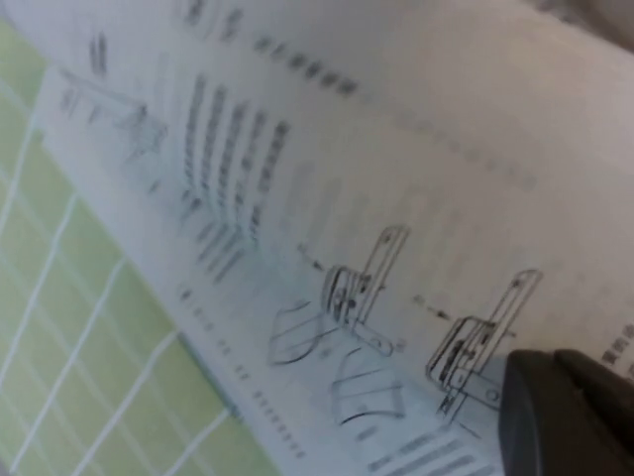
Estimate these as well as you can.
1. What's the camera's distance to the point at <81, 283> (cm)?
32.0 centimetres.
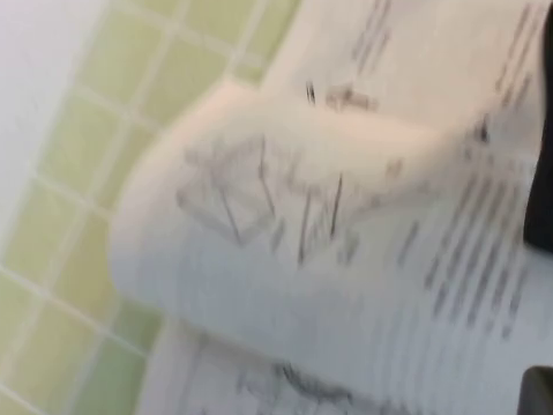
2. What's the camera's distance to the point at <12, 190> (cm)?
38.3 centimetres.
